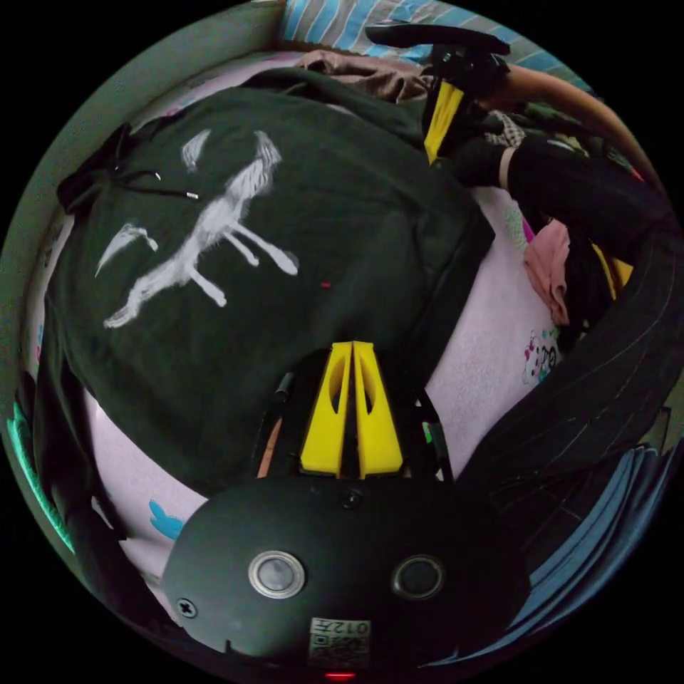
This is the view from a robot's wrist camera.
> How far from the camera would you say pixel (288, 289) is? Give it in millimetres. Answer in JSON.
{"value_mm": 202}
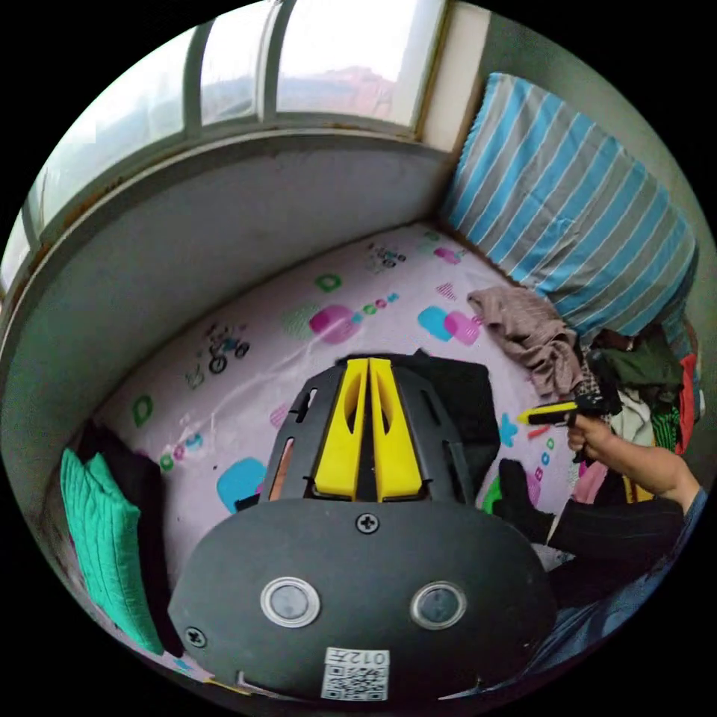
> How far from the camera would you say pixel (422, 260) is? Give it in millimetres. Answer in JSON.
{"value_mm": 819}
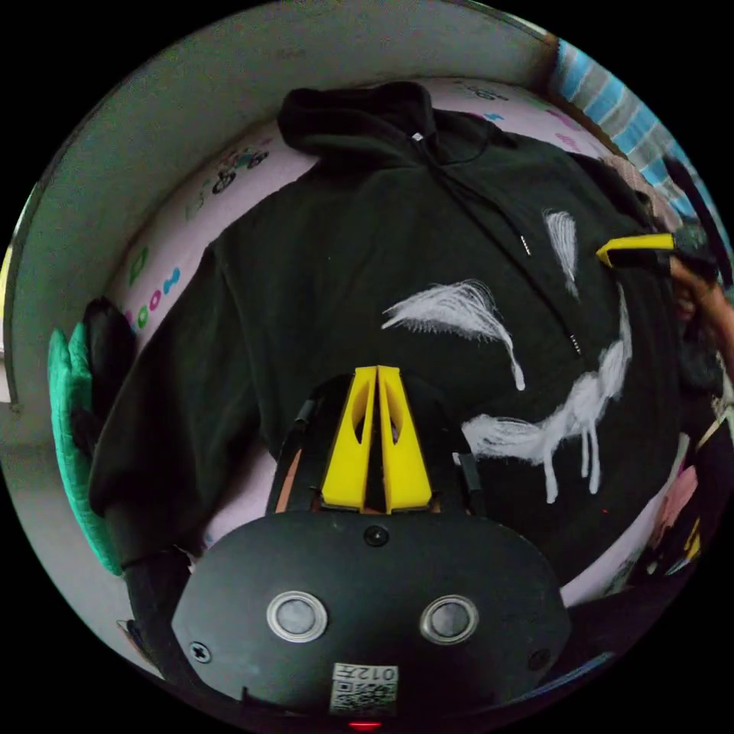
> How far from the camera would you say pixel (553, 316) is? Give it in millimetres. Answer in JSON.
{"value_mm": 169}
